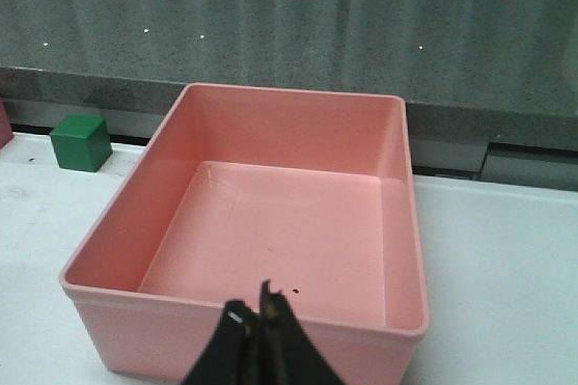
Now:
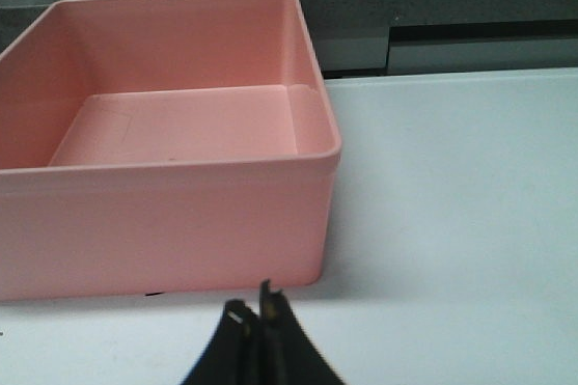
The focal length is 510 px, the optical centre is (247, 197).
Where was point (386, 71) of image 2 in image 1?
[479, 175]
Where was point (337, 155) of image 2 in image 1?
[423, 335]
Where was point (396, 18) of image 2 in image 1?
[498, 135]
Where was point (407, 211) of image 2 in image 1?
[478, 348]
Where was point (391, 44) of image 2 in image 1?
[489, 153]
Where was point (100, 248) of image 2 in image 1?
hidden
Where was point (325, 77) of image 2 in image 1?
[417, 174]
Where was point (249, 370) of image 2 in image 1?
on the gripper
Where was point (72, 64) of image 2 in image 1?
[192, 138]
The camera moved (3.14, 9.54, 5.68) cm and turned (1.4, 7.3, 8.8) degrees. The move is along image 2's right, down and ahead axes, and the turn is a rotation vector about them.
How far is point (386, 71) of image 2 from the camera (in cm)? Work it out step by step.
Match in image 1: (479, 175)
Lens distortion: small
Without the rotation = (479, 175) rotated by (-1.4, -7.3, -8.8) degrees = (400, 159)
Shift in y = 159 - 71 = 88 px
Pixels from centre = 159 - 197 = -38 px
Depth = (focal length × move down - pixels from centre × move ahead) / shift = (510 × 9.54 - (-38) × 5.68) / 88 = (4865.4 - (-215.84)) / 88 = 5081.24 / 88 = 57.7 cm
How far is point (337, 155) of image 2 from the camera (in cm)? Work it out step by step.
Match in image 1: (423, 335)
Lens distortion: small
Without the rotation = (423, 335) rotated by (-1.4, -7.3, -8.8) degrees = (373, 320)
Shift in y = 320 - 155 = 165 px
Pixels from centre = 320 - 197 = 123 px
Depth = (focal length × move down - pixels from centre × move ahead) / shift = (510 × 9.54 - 123 × 5.68) / 165 = (4865.4 - 698.64) / 165 = 4166.76 / 165 = 25.3 cm
